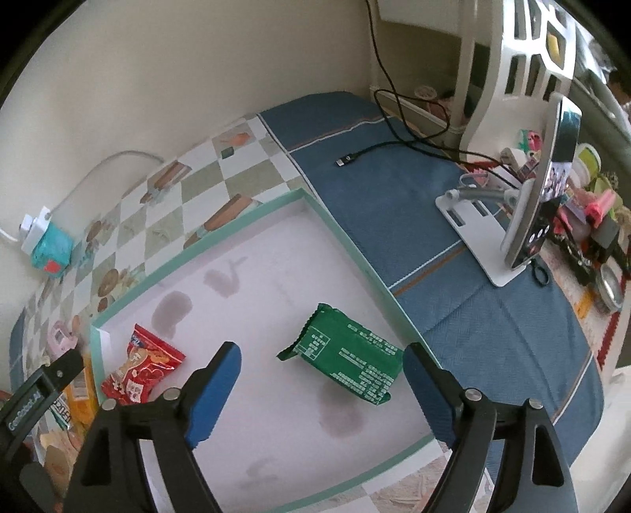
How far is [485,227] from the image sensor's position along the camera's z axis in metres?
0.207

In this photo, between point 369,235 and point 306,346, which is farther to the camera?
point 369,235

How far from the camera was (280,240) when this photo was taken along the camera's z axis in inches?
8.92

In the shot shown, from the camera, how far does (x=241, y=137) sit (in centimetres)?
31.9

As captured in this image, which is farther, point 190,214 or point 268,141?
point 268,141

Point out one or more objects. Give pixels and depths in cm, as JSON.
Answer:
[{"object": "crinkly red foil packet", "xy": [144, 369], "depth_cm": 15.3}, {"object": "flat green foil packet", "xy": [349, 361], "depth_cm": 14.8}]

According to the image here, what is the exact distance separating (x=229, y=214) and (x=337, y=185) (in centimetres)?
12.3

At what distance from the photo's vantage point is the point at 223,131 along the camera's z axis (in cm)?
33.0

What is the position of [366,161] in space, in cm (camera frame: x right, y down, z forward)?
(5.7, -14.0, 26.5)

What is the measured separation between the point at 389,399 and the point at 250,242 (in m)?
0.185

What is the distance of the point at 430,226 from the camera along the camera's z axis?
0.710ft

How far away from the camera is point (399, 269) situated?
20.2cm

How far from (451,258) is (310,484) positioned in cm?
22.5

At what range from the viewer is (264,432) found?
15.5 centimetres

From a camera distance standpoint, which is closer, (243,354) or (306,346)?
(306,346)

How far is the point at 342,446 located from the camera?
14.5cm

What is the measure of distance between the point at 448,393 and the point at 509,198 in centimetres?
16.6

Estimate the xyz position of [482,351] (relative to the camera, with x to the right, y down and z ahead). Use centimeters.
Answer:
(13.6, 6.1, 16.2)
